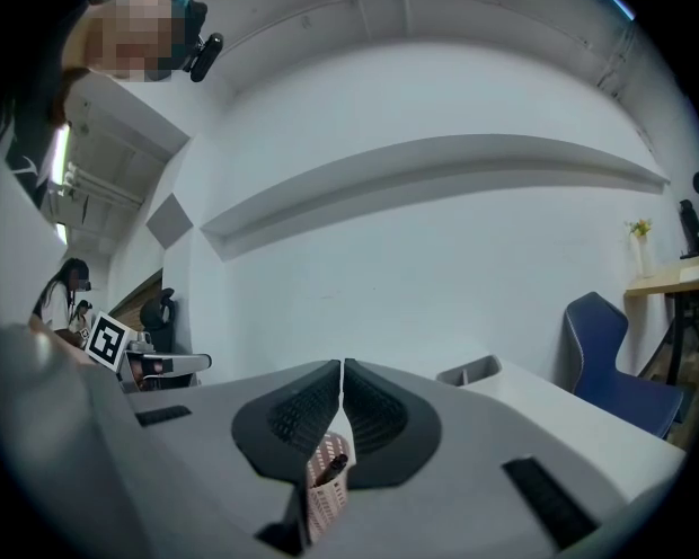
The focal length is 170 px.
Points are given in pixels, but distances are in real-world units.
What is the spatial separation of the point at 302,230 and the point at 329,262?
0.199 meters

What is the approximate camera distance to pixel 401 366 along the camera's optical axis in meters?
0.549

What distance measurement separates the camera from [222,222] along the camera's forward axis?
28.09 inches

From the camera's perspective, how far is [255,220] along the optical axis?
0.775 meters

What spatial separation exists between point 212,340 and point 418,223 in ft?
3.479

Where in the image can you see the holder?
(320, 493)

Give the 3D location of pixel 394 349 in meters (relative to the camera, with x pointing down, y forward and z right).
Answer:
(0.249, 0.566, 0.157)

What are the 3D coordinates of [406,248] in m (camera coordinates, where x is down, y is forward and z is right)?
(-0.113, 0.600, 0.208)

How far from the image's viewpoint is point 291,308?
678mm

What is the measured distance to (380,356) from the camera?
0.573 meters

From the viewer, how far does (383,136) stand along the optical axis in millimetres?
496

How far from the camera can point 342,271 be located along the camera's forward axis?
25.47 inches

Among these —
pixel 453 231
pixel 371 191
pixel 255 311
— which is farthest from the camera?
pixel 255 311

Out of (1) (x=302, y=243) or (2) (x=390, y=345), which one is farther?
(1) (x=302, y=243)

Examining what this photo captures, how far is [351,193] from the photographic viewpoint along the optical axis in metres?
0.681

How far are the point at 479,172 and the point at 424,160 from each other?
26.4 centimetres

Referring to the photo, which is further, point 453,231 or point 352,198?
point 352,198

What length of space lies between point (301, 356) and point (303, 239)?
490 millimetres
